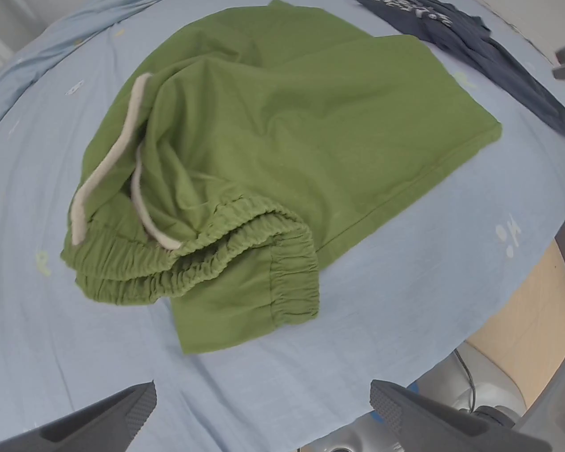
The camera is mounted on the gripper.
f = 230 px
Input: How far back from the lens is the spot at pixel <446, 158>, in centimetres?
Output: 20.3 centimetres from the camera.
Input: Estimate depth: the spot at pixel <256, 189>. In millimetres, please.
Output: Estimated at 196 millimetres.
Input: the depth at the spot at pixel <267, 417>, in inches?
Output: Looks like 5.3 inches.
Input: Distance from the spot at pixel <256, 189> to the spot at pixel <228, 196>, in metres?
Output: roughly 0.039 metres
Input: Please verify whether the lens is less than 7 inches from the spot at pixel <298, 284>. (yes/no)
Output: yes
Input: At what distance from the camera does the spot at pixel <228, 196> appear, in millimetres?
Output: The spot at pixel <228, 196> sits about 163 millimetres away.
